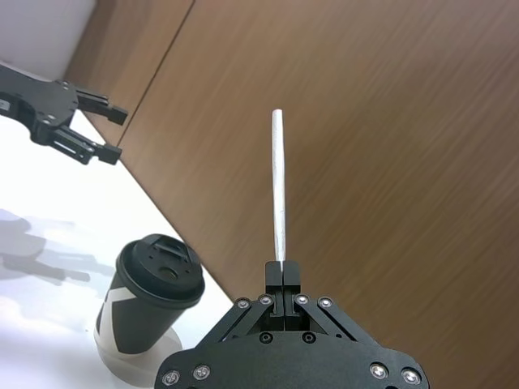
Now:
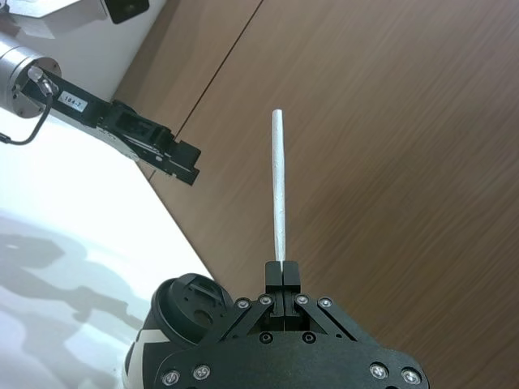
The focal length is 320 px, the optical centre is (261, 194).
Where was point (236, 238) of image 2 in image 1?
[205, 203]
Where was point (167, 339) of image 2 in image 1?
[134, 296]
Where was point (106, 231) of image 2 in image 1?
[70, 201]
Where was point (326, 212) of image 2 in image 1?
[290, 171]
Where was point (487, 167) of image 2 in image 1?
[438, 119]
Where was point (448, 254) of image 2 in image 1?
[403, 204]
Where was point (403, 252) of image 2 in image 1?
[362, 205]
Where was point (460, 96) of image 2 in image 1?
[414, 50]
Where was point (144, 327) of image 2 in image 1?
[112, 287]
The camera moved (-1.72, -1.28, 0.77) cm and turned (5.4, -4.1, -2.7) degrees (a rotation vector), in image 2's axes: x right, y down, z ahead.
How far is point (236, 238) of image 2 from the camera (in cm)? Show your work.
In image 1: (205, 203)
Lens distortion: small
Corrected for the turn = (205, 203) rotated by (-5.4, 4.1, 2.7) degrees = (227, 231)
Shift in x = 227 - 236 = -9 px, too small to triangulate
Depth ≈ 55.0 cm
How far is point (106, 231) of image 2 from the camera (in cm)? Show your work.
In image 1: (70, 201)
Lens distortion: small
Corrected for the turn = (70, 201) rotated by (-5.4, 4.1, 2.7) degrees = (98, 222)
Shift in y = 222 - 231 = -9 px, too small to triangulate
Depth ≈ 48.5 cm
